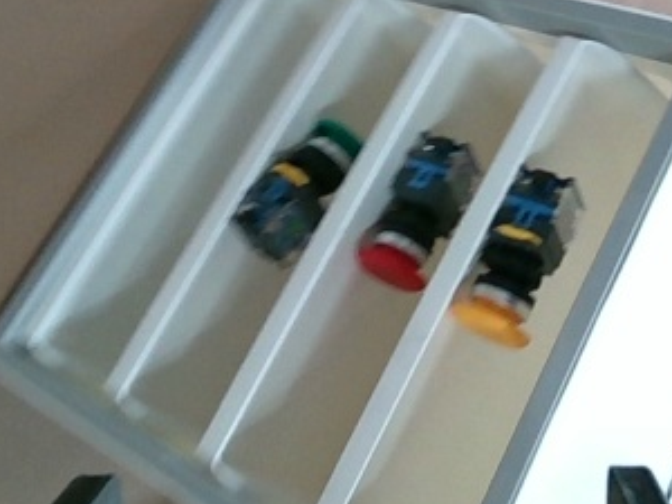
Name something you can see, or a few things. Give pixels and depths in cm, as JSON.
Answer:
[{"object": "orange-yellow capped button", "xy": [507, 272], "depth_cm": 38.5}, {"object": "cream drawer", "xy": [372, 290], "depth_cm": 44.0}]

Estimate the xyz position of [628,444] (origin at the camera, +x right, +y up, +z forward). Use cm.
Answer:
(15.3, -10.0, 45.1)

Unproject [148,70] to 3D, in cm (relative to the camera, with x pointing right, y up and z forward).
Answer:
(-10.5, 10.3, 49.4)

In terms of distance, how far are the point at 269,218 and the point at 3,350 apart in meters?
0.153

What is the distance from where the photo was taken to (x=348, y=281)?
17.10 inches

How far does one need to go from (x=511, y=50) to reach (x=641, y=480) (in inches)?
12.77

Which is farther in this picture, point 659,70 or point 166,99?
point 166,99

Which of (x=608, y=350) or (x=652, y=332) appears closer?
(x=608, y=350)

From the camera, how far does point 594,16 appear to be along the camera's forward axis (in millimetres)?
384

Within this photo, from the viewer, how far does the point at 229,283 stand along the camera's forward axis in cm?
46.9

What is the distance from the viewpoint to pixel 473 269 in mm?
385

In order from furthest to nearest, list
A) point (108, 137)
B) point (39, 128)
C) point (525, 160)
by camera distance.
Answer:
point (108, 137)
point (39, 128)
point (525, 160)

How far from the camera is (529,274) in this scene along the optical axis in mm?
382

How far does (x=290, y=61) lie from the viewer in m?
0.500

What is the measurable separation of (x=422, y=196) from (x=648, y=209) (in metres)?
0.118

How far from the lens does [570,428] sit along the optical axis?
1.161 ft

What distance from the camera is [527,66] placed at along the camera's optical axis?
1.422 ft

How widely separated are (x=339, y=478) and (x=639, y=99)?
21.8 centimetres
